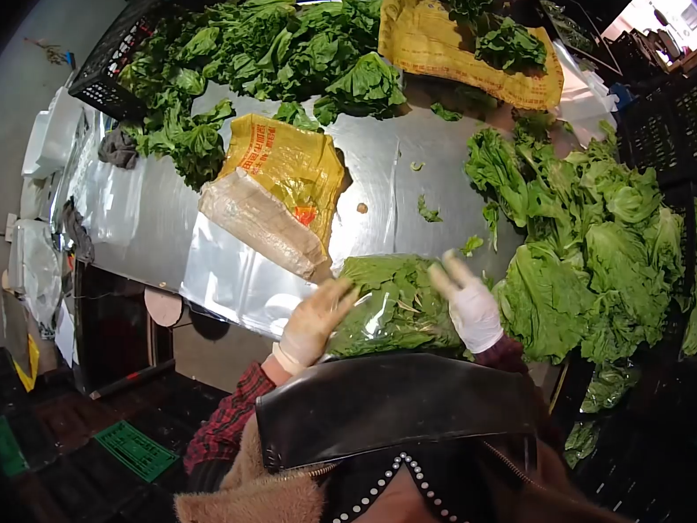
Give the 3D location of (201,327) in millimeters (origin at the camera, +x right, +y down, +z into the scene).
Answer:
(-946, 418, 1530)

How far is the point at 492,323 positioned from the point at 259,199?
21.28 inches

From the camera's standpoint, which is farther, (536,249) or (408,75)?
(408,75)

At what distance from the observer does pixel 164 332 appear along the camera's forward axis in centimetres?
148.0

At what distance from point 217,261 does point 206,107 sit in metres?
0.50

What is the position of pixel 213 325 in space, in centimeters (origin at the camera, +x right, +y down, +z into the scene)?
(-84.5, 39.7, 151.8)

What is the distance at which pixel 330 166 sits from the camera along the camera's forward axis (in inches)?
24.40

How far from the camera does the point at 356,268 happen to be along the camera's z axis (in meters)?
0.50

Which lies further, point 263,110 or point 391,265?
point 263,110

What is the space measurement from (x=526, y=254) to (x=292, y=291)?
521 millimetres

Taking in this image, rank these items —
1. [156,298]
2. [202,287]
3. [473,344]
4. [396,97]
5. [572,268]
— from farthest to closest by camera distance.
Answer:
[156,298] → [202,287] → [396,97] → [572,268] → [473,344]

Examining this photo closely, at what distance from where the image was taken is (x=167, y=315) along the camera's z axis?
1.08 metres

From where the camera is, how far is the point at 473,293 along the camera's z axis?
37.5cm

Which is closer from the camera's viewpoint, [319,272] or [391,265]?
[391,265]

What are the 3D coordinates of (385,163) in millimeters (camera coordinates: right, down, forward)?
(89, -239, 629)

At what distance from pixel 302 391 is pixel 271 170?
0.54 metres

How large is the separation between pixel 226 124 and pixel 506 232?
0.84 meters

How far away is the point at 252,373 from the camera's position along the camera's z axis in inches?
15.18

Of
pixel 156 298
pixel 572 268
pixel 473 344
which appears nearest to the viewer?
pixel 473 344

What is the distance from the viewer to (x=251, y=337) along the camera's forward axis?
1.44 meters

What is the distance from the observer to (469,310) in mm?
368

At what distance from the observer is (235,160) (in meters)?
0.67

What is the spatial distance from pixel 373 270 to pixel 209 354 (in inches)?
59.18
